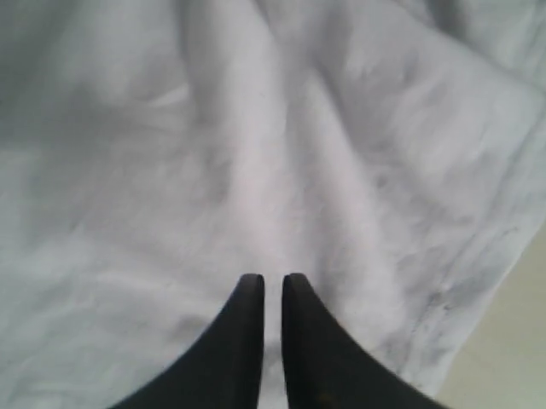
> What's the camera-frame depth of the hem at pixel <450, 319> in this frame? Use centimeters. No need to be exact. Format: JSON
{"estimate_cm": 18}
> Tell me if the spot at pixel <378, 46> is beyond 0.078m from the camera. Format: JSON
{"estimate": true}
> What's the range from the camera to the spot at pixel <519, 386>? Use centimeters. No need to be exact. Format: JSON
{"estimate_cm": 18}
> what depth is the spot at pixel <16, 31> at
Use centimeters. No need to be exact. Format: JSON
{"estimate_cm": 18}
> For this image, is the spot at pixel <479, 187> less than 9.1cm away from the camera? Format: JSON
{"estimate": false}
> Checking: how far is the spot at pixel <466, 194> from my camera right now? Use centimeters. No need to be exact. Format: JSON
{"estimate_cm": 18}
